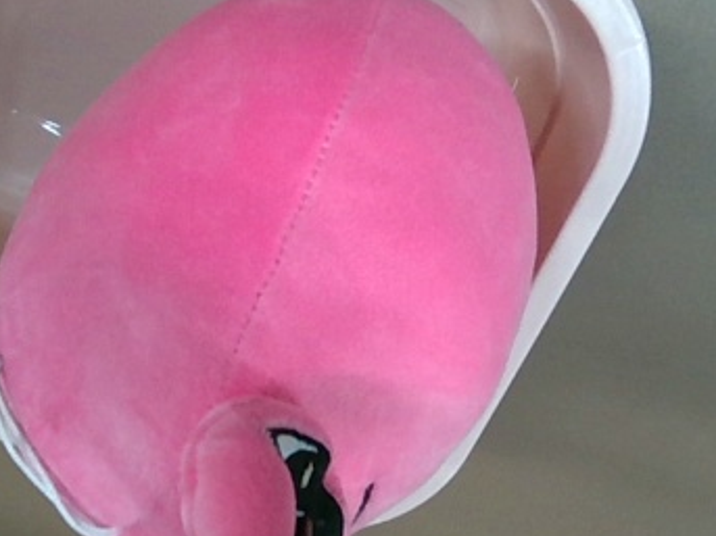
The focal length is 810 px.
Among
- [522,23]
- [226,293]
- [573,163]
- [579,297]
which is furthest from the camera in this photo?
[579,297]

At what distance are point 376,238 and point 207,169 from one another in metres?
0.041

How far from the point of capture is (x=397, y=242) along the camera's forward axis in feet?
0.596

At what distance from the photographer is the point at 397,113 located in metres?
0.190

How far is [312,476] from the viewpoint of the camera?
0.493 feet

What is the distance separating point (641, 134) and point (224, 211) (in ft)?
0.459

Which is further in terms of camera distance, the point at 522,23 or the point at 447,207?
the point at 522,23

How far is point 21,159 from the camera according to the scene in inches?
15.63

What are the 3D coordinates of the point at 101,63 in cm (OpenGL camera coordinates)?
(-12.4, 9.9, -38.2)

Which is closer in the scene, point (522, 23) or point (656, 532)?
point (522, 23)

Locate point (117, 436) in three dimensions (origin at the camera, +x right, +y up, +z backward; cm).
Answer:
(-5.3, -3.7, -17.3)

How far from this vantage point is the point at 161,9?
37.2cm

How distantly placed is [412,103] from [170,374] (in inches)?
3.32

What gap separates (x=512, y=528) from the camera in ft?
1.684

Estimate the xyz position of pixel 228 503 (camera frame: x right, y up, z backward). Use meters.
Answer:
(-0.022, -0.040, -0.135)

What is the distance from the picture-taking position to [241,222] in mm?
175

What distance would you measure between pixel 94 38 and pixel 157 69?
0.202 meters

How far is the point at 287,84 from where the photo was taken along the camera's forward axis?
186 mm

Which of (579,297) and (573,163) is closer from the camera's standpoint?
(573,163)

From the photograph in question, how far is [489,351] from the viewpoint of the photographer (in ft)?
0.662

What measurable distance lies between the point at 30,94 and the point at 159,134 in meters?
0.236

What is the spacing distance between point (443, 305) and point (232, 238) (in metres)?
0.051

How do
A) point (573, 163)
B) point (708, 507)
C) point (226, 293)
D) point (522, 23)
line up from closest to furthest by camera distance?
point (226, 293)
point (573, 163)
point (522, 23)
point (708, 507)
